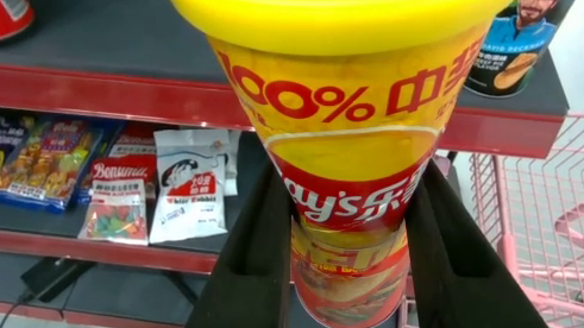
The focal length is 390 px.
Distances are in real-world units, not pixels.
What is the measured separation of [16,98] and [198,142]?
404mm

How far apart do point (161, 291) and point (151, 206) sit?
0.430 meters

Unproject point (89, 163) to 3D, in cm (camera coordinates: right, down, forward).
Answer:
(-40.1, 0.0, 79.1)

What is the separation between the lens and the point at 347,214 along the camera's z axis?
0.092 metres

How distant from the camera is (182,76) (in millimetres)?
346

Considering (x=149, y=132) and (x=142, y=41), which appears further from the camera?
(x=149, y=132)

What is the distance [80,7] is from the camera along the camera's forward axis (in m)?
0.414

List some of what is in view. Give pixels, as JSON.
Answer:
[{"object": "yellow lid", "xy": [344, 6]}]

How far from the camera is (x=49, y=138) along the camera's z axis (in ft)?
2.667

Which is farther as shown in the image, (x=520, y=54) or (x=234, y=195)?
(x=234, y=195)

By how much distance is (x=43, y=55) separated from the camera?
36.5 centimetres

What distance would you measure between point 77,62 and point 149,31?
7.1 cm

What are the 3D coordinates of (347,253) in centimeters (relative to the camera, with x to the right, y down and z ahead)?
(1.6, 2.6, 11.0)

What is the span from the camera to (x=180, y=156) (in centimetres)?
75.6

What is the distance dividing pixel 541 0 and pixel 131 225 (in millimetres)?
689

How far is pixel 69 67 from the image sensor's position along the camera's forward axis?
1.178 feet

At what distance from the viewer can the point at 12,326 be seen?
1.148 m

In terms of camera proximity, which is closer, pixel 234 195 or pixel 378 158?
pixel 378 158
